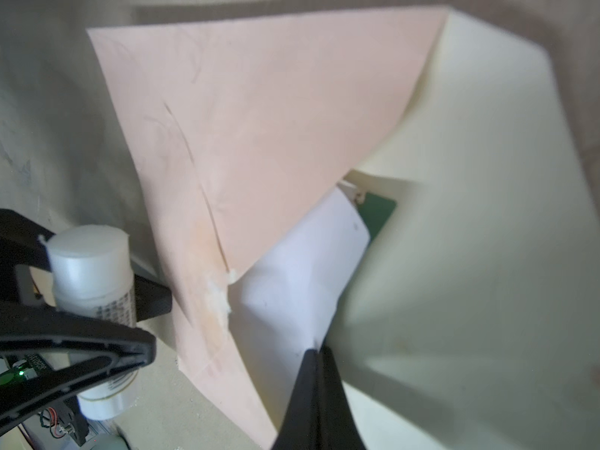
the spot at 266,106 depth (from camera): 7 cm
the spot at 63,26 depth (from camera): 12 cm
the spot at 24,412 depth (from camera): 10 cm
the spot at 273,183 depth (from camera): 8 cm
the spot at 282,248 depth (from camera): 9 cm
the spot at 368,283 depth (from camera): 8 cm
